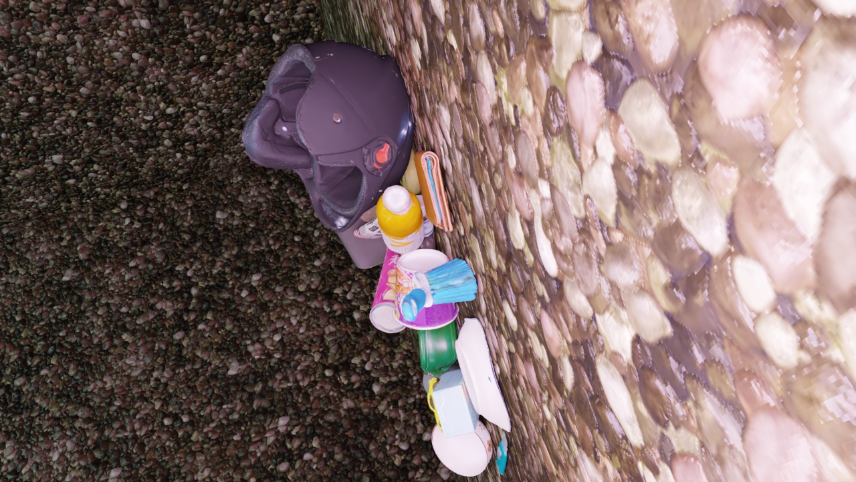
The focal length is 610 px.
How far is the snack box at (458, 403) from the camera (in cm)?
101.0
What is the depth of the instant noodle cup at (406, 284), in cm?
99.1
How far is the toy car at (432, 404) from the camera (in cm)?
105.9
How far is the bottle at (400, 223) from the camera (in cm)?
91.3
